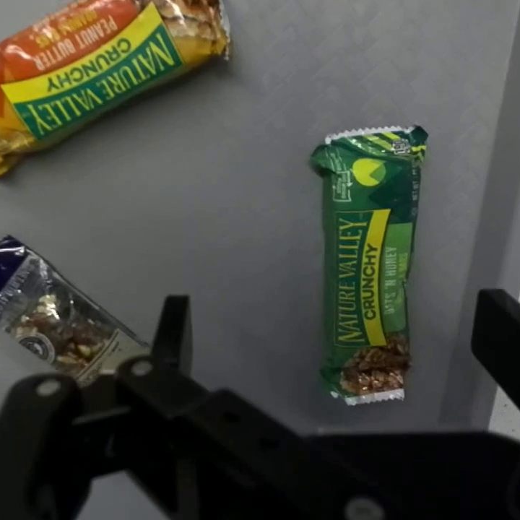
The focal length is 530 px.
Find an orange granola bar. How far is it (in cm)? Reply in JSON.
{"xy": [84, 76], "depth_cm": 20.2}
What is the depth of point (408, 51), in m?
0.233
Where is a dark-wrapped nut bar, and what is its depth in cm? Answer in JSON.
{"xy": [56, 311], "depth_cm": 24.5}
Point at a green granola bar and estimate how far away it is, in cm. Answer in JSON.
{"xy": [370, 266], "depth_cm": 23.5}
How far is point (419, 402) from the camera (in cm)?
29.2
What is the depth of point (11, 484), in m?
0.081
